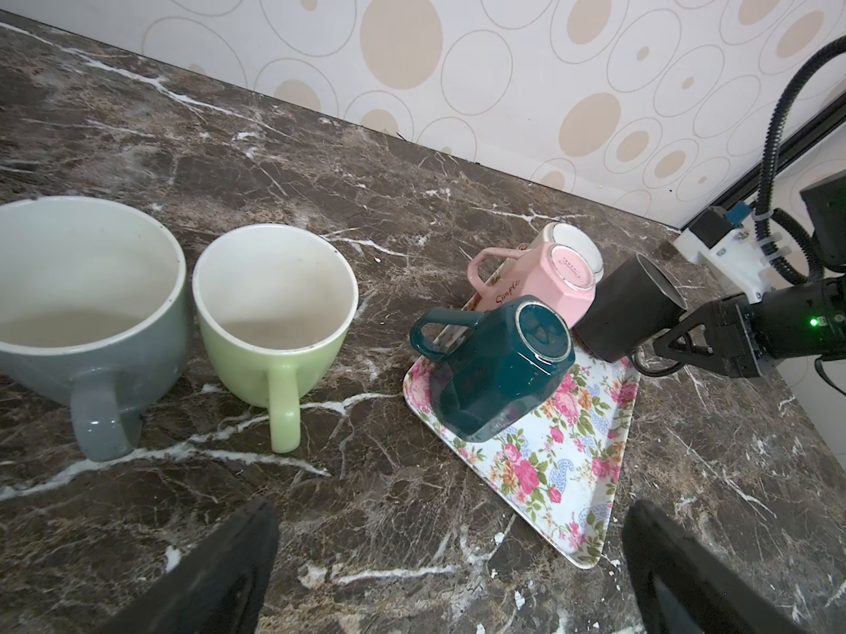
Q1. If the two objects were slid sideways until they lined up along the camera's line of sight, which would block the other from view, the black mug at (625, 310) or the grey mug at (56, 307)?
A1. the grey mug

Q2. Would the black mug at (625, 310) need a longer hook than the grey mug at (56, 307) to pull it in to the camera?
A2. yes

Q3. If a sideways scanning beam hits the black mug at (625, 310) after the grey mug at (56, 307), is it travelling toward the right or left?
A3. right

Q4. If this photo were rotated 180 degrees, would the grey mug at (56, 307) end up to the left or right of the black mug at (625, 310)?
A4. right

